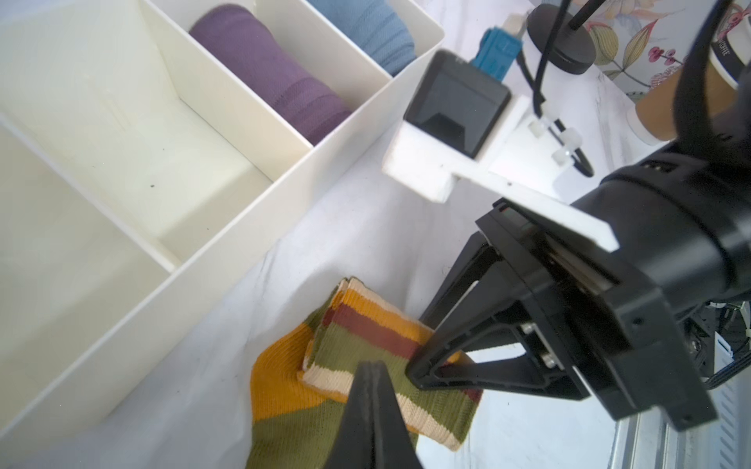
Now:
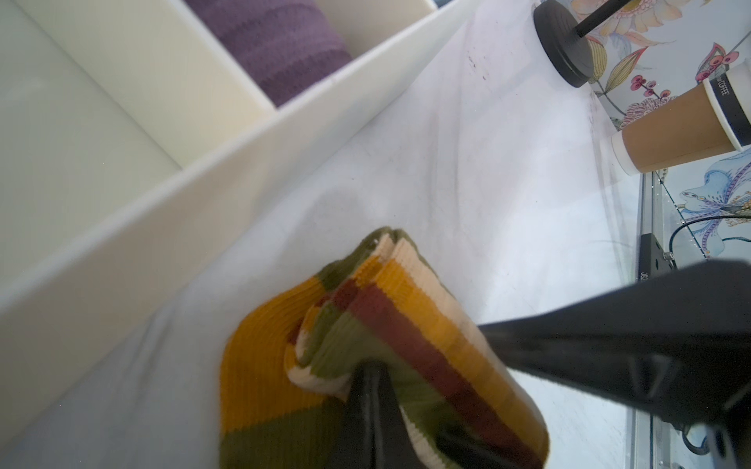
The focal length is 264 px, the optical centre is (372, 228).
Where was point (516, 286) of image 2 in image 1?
hidden
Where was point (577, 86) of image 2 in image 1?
[580, 72]
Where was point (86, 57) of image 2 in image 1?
[232, 137]
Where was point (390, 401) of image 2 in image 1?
on the gripper
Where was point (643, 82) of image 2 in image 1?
[661, 53]
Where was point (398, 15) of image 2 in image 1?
[375, 84]
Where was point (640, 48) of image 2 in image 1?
[650, 22]
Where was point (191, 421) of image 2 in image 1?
[287, 305]
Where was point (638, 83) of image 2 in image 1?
[656, 55]
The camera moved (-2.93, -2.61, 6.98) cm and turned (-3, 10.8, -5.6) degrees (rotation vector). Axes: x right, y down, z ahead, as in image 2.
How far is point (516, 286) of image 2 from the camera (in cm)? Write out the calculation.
Same point in image 1: hidden, so can't triangulate
Depth: about 17.7 cm
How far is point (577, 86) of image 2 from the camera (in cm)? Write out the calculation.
Same point in image 1: (580, 72)
Lens distortion: small, but non-square pixels can throw off triangulation
Depth: about 35.0 cm
